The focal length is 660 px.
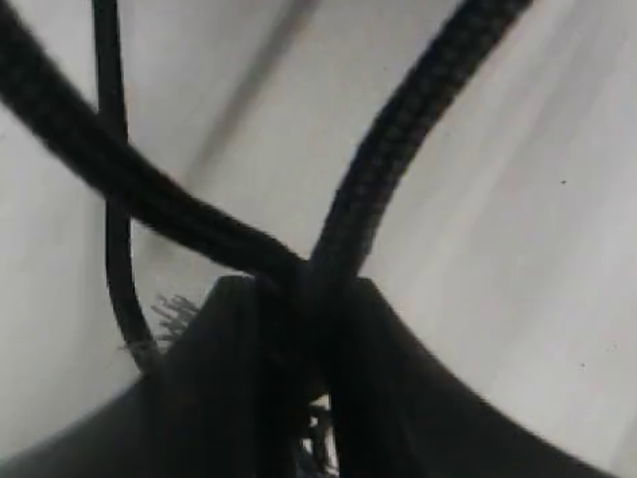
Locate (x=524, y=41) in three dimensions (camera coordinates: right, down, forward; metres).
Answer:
(0.085, -0.081, 0.269)

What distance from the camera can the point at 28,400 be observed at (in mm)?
235

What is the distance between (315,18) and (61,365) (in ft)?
0.505

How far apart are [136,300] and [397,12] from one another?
145 mm

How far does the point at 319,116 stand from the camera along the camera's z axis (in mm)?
247

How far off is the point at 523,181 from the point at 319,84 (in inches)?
3.90

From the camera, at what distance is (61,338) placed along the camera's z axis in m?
0.234

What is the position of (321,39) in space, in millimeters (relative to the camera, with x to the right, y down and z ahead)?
(1, -74, 242)

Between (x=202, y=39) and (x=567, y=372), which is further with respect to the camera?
(x=567, y=372)

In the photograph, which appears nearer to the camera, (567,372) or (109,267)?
(109,267)

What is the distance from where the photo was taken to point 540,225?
288 millimetres

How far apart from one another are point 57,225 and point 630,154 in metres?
0.240

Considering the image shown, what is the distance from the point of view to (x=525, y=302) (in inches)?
11.52

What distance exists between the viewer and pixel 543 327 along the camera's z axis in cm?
29.8

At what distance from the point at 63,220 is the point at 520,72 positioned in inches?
7.37

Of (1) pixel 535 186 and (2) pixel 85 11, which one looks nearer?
(2) pixel 85 11

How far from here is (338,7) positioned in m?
0.241

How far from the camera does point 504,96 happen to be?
27.1 centimetres

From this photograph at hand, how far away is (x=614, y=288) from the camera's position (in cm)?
30.7

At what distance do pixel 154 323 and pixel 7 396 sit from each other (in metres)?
0.053

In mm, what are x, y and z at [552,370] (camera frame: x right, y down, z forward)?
(104, 58, 304)
